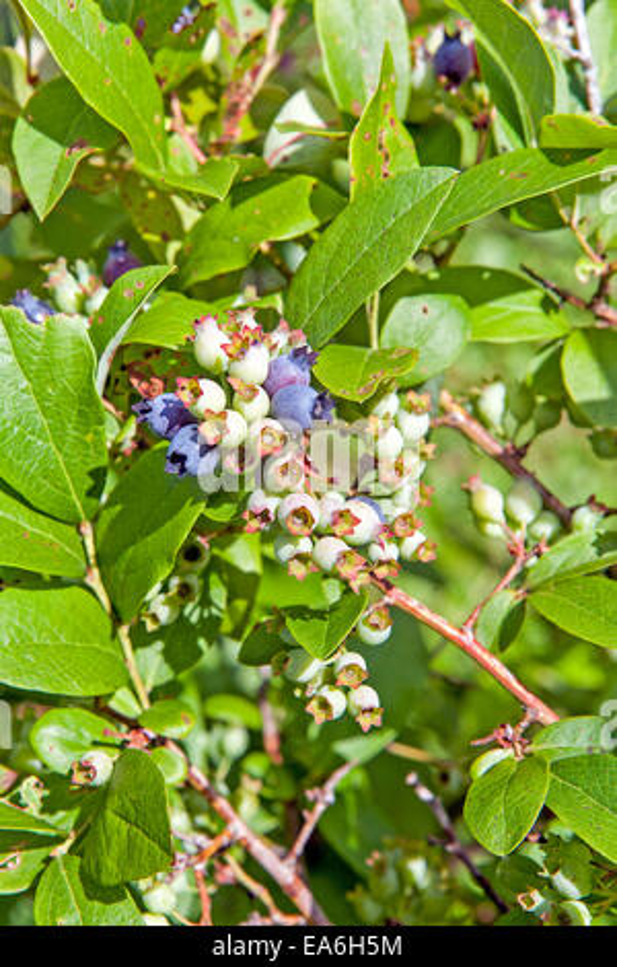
The berry stem at (467,649) lies at roughly 31 centimetres from the camera.
Of the cluster of blueberries at (295,486) and the point at (408,311), the camera is farther from the point at (408,311).
Of the point at (389,675) and the point at (506,184), the one with the larger depth is the point at (389,675).
The camera sees the green leaf at (365,249) at a depth of 29 centimetres.
